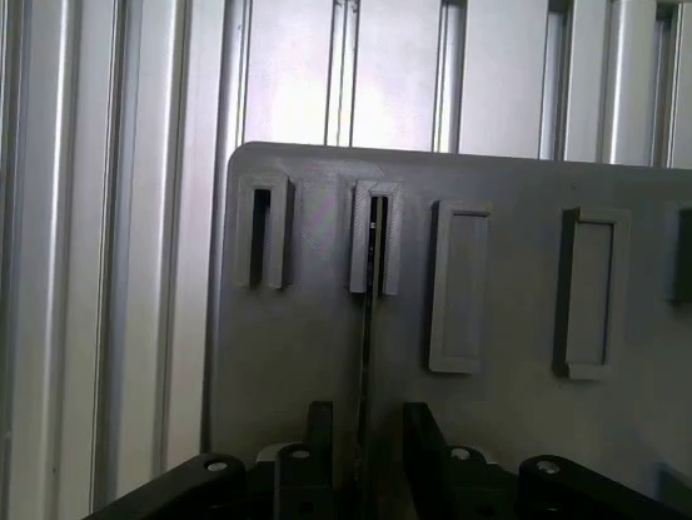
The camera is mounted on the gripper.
Report the depth value at the spot at pixel (230, 345).
a. 0.08 metres
b. 0.17 metres
c. 0.38 metres

b. 0.17 metres

At what distance from the camera does the grey slotted plastic holder at (522, 435) appear?
a. 0.18 metres
b. 0.40 metres
c. 0.12 metres
d. 0.26 metres

a. 0.18 metres

how far away is the spot at pixel (187, 355) from the camera in this shot
a. 0.10 metres
b. 0.06 metres
c. 0.03 metres
d. 0.18 metres

d. 0.18 metres

How far is the grey slotted plastic holder at (522, 435) from the spot at pixel (488, 45)?
a. 0.30 metres
b. 0.14 metres

b. 0.14 metres

